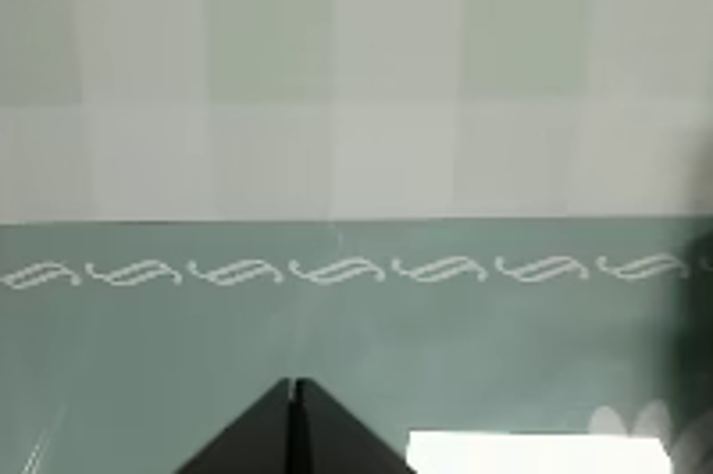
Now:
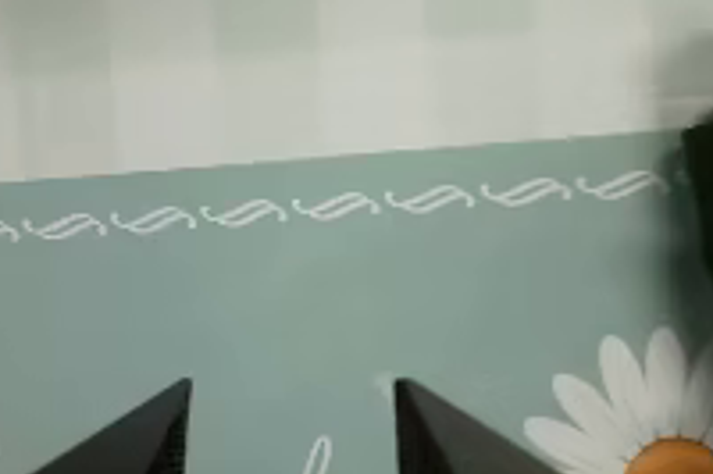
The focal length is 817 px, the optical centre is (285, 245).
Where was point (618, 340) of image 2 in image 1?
[610, 410]
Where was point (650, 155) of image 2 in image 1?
[678, 239]
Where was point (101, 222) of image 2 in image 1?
[76, 272]
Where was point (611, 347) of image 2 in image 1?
[603, 415]
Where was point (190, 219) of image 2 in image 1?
[176, 274]
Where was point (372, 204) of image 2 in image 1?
[377, 271]
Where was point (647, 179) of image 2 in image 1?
[669, 263]
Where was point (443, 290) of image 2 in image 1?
[443, 357]
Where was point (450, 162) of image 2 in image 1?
[466, 234]
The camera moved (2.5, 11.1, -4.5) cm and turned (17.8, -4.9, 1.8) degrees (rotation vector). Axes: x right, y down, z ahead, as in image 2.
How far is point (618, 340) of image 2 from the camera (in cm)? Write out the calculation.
Same point in image 1: (610, 410)
Lens distortion: small
With the camera's turn undone = (610, 410) rotated by (-17.8, 4.9, -1.8) degrees = (752, 702)
Disparity in y = 702 − 340 = 362 px
Pixels from centre = 702 − 245 = 457 px
Depth = (focal length × move down − pixels from centre × move ahead) ÷ disparity = (817 × 11.1 − 457 × (-4.5)) ÷ 362 = (9068.7 − (-2056.5)) ÷ 362 = 11125.2 ÷ 362 = 30.7 cm
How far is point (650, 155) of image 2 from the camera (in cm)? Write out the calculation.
Same point in image 1: (678, 239)
Lens distortion: small
With the camera's turn undone = (678, 239) rotated by (-17.8, 4.9, -1.8) degrees = (793, 492)
Disparity in y = 492 − 155 = 337 px
Pixels from centre = 492 − 245 = 247 px
Depth = (focal length × move down − pixels from centre × move ahead) ÷ disparity = (817 × 11.1 − 247 × (-4.5)) ÷ 337 = (9068.7 − (-1111.5)) ÷ 337 = 10180.2 ÷ 337 = 30.2 cm
